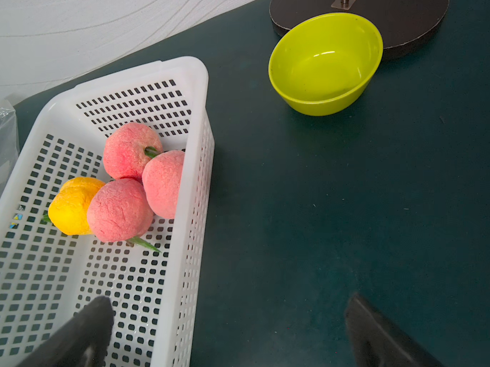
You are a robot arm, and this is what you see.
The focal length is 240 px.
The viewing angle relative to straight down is 27 deg.
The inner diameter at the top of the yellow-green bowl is 0.105 meters.
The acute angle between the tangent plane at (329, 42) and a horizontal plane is 65 deg.
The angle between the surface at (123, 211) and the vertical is 41 deg.
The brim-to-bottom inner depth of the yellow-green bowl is 0.043 meters.
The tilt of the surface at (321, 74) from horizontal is 11 deg.
